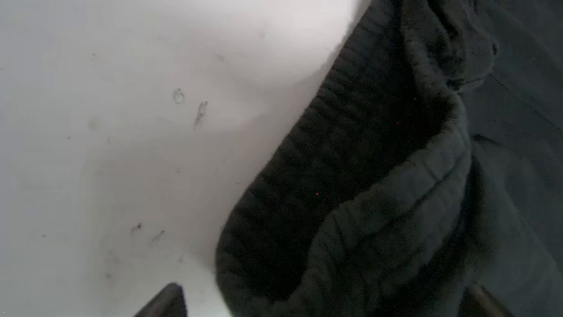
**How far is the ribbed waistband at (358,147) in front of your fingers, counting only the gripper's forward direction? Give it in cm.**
Roughly 6.1cm ahead of the tips.

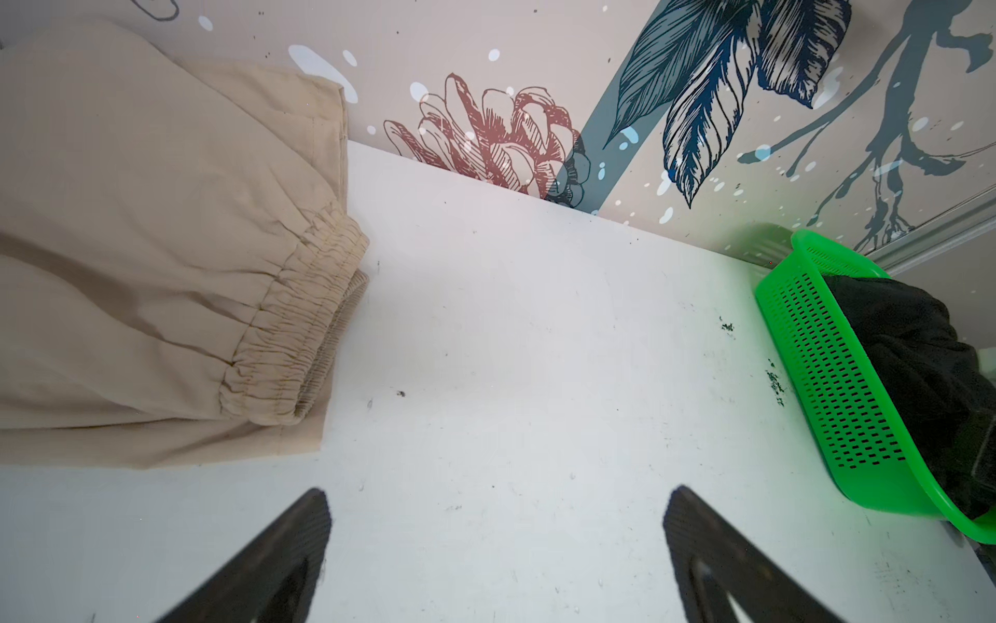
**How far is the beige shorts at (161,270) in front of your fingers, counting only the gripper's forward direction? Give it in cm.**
Roughly 13.6cm ahead of the tips.

